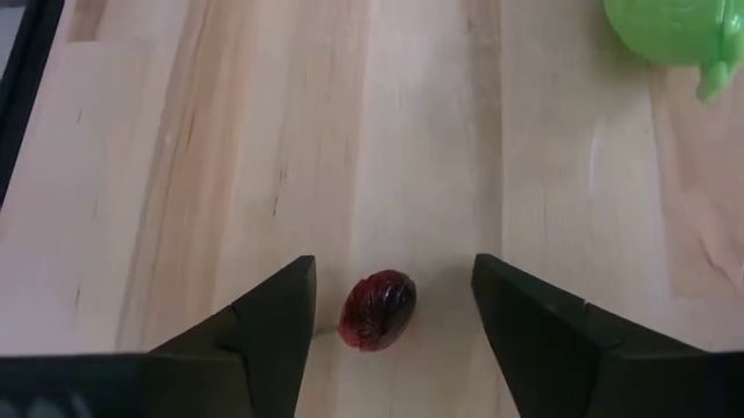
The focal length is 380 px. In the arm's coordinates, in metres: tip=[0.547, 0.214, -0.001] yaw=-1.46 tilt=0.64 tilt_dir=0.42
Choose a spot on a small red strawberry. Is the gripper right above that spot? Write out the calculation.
Small red strawberry: pixel (378, 310)
Spot straight below the gripper: (406, 273)
Error right in the image: about -0.004 m
Error up in the image: about -0.011 m
Image right, in the arm's axes = (cos(yaw), sin(yaw)) = (cos(-1.46), sin(-1.46)) = (0.111, -0.994)
Image up, in the arm's axes = (-sin(yaw), cos(yaw)) = (0.994, 0.111)
Move = error right * image right + error up * image up = -0.004 * (0.111, -0.994) + (-0.011) * (0.994, 0.111) = (-0.011, 0.003) m
Goal = tip + move = (0.547, 0.214) + (-0.011, 0.003) = (0.536, 0.217) m
Length of the move = sqrt((-0.011)^2 + 0.003^2) = 0.011 m
Lined up (within 0.02 m)? 0.011 < 0.02, so yes
